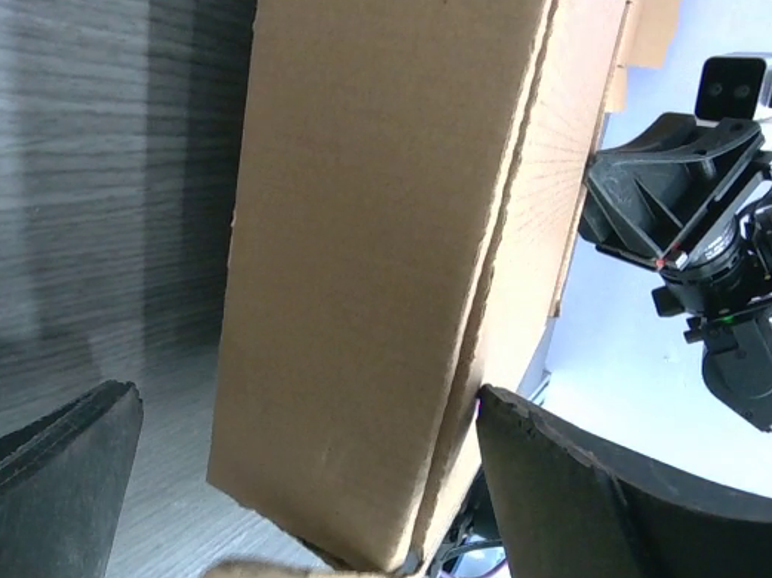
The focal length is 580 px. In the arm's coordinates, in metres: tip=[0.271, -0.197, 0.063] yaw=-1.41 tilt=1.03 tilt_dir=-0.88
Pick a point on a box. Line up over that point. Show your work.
Box: pixel (426, 107)
Going straight down, the gripper lands at: (306, 396)
Offset right in the image ≈ 0.005 m
Offset up in the image ≈ 0.070 m
Image right, in the arm's axes = (cos(yaw), sin(yaw)) = (cos(-1.41), sin(-1.41)) = (0.160, -0.987)
Image up, in the arm's axes = (-sin(yaw), cos(yaw)) = (0.987, 0.160)
Move = offset right · image right + offset up · image up = 0.005 · (0.160, -0.987) + 0.070 · (0.987, 0.160) = (0.070, 0.006) m
New position = tip + move = (0.271, -0.197) + (0.070, 0.006) = (0.341, -0.191) m
Distance to move = √(0.070² + 0.006²) = 0.070 m
Lined up before moving (within 0.02 m)? 0.070 ≥ 0.02, so no
